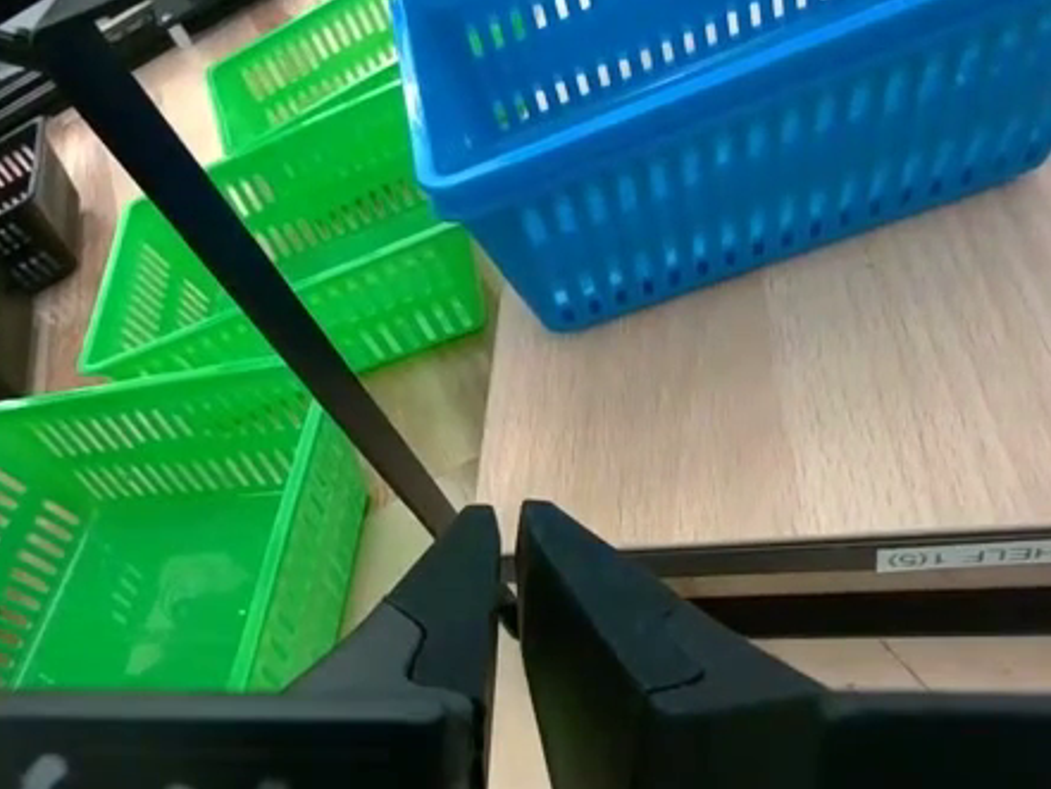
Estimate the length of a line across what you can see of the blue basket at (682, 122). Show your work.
True size ≈ 15.5 cm
Opposite edges: (415, 151), (1049, 151)
Size in pixels = 1049 - 415 = 634 px
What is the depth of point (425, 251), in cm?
26.6
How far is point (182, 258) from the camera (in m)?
0.360
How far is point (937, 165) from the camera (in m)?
0.185
